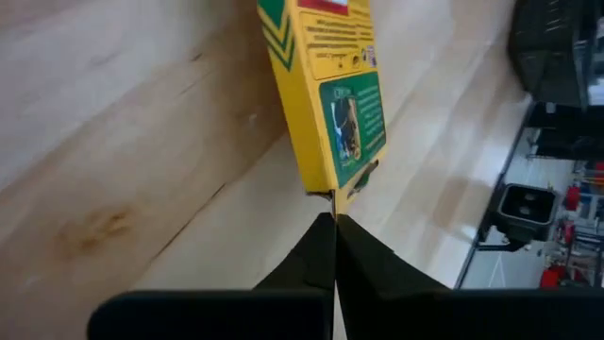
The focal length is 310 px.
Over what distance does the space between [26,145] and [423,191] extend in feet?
0.653

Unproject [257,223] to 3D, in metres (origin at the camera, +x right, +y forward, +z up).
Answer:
(-0.018, 0.114, -0.019)

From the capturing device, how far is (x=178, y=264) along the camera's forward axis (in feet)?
0.311

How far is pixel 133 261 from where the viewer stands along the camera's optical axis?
0.281 ft

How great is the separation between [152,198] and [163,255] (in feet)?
0.059

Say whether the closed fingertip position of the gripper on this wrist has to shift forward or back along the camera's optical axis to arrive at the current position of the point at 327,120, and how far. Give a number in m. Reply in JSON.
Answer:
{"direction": "back", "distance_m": 0.022}

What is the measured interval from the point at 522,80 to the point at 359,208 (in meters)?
0.321

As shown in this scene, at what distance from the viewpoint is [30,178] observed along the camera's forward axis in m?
0.068

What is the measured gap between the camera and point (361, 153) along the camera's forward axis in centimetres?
10.9

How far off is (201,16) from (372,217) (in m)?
0.124

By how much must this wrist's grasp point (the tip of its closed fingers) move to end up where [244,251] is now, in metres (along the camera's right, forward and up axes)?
(-0.032, 0.002, -0.010)

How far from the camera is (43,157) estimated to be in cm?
6.9

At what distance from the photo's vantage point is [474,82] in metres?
0.246

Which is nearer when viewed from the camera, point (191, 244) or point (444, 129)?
point (191, 244)

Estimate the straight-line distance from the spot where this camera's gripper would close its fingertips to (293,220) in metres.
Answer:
0.022

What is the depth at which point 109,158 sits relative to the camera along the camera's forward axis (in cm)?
7.8

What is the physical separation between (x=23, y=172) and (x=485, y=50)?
0.304m

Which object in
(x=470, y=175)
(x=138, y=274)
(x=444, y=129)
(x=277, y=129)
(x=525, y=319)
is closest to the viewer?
(x=525, y=319)

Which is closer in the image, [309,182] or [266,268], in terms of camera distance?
[309,182]

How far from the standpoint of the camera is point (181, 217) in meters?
0.094

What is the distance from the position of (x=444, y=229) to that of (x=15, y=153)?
0.826 ft

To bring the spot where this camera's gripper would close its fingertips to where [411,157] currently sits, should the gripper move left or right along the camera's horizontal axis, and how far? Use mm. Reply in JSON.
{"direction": "right", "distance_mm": 56}

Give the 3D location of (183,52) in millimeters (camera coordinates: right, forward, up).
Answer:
(-35, 88, 35)

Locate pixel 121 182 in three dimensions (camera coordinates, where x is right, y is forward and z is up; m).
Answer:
(-0.049, 0.081, -0.003)

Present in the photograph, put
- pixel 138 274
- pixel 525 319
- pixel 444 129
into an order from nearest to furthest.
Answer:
pixel 525 319
pixel 138 274
pixel 444 129

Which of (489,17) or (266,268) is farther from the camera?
(489,17)

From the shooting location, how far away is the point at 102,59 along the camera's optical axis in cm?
7.5
